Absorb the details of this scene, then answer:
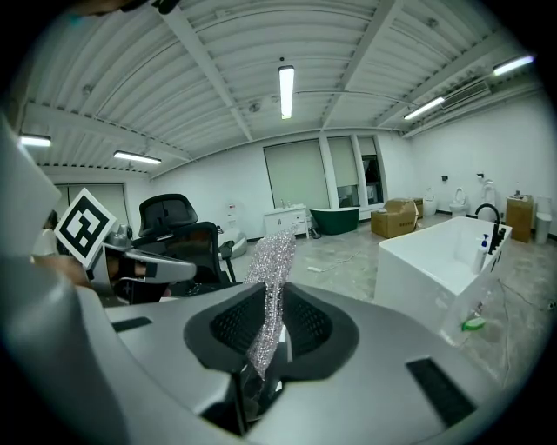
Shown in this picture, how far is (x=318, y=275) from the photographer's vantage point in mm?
1594

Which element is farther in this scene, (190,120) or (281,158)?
(281,158)

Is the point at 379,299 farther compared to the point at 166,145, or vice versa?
the point at 166,145

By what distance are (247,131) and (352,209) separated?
2976 millimetres

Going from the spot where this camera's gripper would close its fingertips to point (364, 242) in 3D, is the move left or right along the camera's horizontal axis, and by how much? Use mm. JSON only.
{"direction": "right", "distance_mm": 1616}

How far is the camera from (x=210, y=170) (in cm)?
333.3

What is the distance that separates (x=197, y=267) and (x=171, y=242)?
0.238m

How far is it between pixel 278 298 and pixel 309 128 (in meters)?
3.784

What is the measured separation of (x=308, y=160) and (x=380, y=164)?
7.335 feet

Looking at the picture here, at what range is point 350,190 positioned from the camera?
137.11 inches

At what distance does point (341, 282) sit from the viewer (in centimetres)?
134.5

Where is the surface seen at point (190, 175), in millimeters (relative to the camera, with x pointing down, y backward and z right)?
(-1308, -3350, -2537)

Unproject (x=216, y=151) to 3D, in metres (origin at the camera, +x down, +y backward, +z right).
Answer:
(-1.831, -3.128, -1.622)

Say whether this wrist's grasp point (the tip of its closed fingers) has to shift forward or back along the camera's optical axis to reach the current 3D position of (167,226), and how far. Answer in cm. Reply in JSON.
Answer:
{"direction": "forward", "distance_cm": 41.9}

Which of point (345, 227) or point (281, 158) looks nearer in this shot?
point (345, 227)

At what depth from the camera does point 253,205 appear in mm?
3435

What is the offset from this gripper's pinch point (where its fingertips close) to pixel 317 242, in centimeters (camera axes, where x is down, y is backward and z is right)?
(43.5, -255.3, 85.4)

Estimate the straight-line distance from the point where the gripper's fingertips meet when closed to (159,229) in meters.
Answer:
0.673

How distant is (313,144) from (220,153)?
258.0cm

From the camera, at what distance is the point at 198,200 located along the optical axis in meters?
3.428

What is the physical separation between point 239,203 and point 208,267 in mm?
2832

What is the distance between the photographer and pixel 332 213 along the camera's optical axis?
107.97 inches

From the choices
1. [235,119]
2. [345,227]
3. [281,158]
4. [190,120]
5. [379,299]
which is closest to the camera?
[379,299]

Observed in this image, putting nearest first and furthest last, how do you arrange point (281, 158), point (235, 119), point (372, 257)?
point (372, 257) < point (235, 119) < point (281, 158)

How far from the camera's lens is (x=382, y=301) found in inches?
32.96

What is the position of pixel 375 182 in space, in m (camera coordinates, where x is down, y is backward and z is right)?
(-1.104, -3.337, 2.968)

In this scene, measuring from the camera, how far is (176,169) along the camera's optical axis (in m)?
3.329
